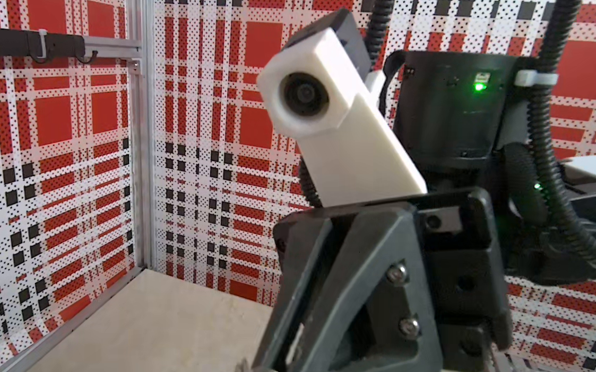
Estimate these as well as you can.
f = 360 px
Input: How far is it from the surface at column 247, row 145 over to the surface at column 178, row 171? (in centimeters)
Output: 18 centimeters
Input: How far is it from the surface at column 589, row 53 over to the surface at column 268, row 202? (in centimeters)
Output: 54 centimeters
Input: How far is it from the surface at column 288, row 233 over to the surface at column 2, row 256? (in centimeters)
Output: 56 centimeters
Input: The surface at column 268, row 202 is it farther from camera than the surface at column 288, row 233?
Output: Yes
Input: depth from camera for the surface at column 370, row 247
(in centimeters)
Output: 14 centimeters
